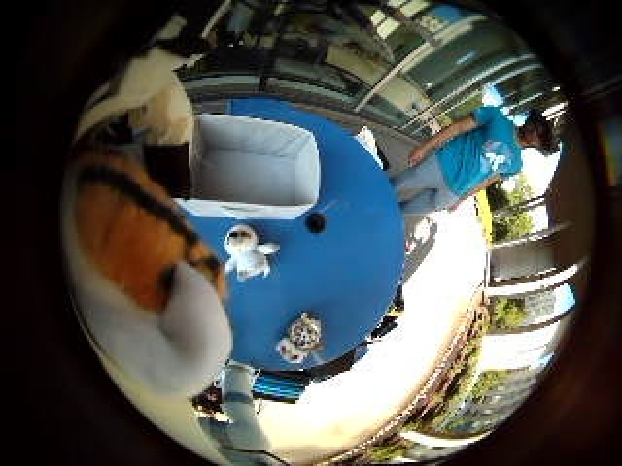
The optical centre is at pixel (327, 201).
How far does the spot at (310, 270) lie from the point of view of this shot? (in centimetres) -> 46.6 centimetres
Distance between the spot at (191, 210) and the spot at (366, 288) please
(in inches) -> 25.7 inches
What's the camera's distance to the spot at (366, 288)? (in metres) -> 0.557 metres
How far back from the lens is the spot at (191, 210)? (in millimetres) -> 289 millimetres
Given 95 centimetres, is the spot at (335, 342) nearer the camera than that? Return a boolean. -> true
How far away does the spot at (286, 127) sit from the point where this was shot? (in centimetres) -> 35.3 centimetres
